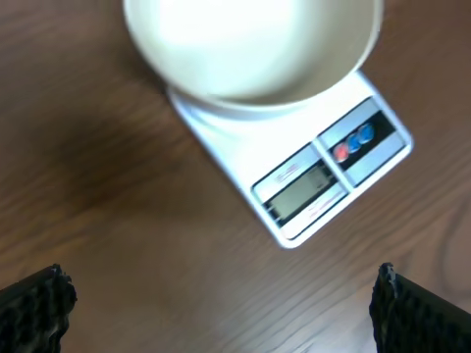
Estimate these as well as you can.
Input: Teleop check — nudging the hand 80 millimetres forward, would it still be short of the small white scale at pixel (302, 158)?
A. Yes B. No
Output: A.
Input: Please check if the fingers are aligned to the small white scale within 40 millimetres.
A. Yes B. No
Output: B.
